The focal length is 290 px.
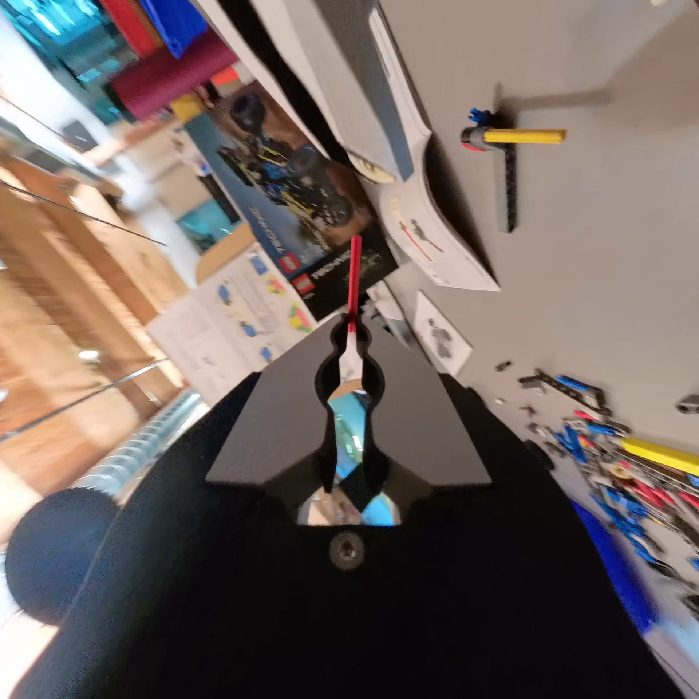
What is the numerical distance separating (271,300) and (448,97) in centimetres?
39.6

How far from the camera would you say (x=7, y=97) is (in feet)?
13.47

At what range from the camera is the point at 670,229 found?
4.61 inches

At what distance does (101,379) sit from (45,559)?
332.1 cm

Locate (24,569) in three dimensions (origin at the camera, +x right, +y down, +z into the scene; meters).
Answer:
(-0.940, 0.637, 0.848)

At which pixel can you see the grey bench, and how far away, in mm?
(605, 302), 162 mm

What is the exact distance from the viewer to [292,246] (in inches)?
14.19

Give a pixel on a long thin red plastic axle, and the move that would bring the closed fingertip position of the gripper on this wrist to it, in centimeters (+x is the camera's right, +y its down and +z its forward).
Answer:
(355, 276), offset (0.3, -2.1, -1.1)

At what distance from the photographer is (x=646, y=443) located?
0.19 meters

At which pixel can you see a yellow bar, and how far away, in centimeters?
[524,136], 12.7 centimeters

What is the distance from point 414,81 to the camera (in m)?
0.19

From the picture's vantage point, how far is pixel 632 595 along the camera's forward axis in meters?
0.34

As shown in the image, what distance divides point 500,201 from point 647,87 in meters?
0.08

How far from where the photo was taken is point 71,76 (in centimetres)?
431.3

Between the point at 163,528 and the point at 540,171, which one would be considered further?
the point at 540,171

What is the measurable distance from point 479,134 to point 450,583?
181 millimetres

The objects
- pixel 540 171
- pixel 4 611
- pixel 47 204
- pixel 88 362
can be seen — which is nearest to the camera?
pixel 540 171

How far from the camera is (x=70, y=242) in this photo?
4578 millimetres

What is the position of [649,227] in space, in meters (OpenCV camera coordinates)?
(0.126, -0.051, 0.123)

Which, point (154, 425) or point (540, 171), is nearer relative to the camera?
point (540, 171)
